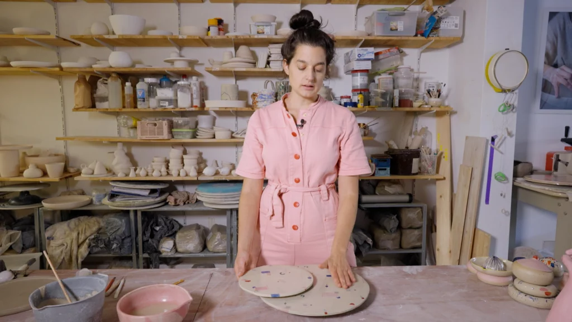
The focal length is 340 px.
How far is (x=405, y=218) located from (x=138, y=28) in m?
2.74

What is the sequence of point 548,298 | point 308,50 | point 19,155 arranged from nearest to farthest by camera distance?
point 548,298 < point 308,50 < point 19,155

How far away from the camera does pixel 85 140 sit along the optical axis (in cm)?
284

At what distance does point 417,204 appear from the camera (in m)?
2.86

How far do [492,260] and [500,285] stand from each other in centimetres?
9

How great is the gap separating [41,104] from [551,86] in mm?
4555

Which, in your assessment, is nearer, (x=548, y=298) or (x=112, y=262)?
(x=548, y=298)

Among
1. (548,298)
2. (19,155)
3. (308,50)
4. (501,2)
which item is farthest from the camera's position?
(19,155)

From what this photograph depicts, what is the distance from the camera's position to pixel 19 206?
2.80 m

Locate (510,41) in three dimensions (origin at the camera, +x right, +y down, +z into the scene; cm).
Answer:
(168, -90, 253)

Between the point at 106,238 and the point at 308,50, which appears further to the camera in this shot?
the point at 106,238

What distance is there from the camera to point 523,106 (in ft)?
9.65

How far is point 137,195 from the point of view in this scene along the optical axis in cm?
288

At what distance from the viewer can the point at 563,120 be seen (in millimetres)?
2959

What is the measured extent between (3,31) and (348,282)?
3692 millimetres

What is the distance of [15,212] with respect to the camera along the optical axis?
3.11 meters

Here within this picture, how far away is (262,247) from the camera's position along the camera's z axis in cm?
146

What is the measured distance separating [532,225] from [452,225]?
85 cm

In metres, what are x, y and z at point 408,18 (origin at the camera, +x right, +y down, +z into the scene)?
(1.02, -1.18, 2.80)

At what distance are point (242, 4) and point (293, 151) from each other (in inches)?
86.1

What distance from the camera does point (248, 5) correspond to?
3059mm

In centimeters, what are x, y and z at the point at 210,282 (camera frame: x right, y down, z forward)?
(-26, 41, 115)

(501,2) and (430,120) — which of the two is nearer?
(501,2)
